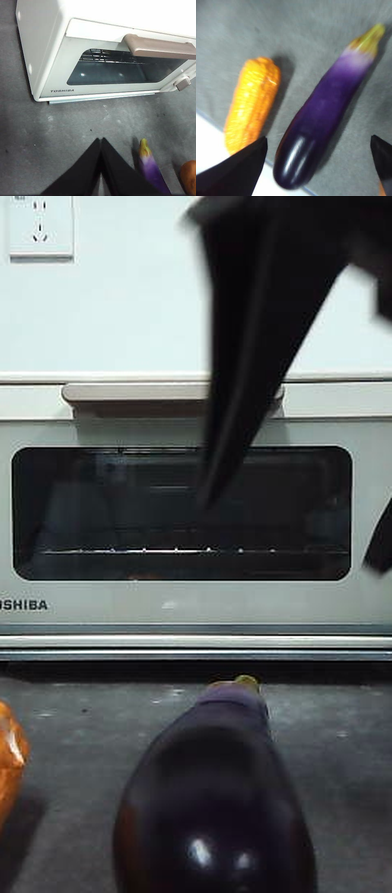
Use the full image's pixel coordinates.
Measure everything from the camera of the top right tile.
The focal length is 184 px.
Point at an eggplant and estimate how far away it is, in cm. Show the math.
Position in the image: (326, 110)
Edges: (280, 186), (365, 33)
Size in the image = sqrt((365 - 280)^2 + (186 - 33)^2) = 175 px
Actual size ≈ 17.4 cm
Depth = focal length * actual size / size in the image = 184 * 17.4 / 175 = 18.3 cm
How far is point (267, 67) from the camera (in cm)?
21.3
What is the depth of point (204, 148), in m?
0.290
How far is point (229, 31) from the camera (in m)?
0.275
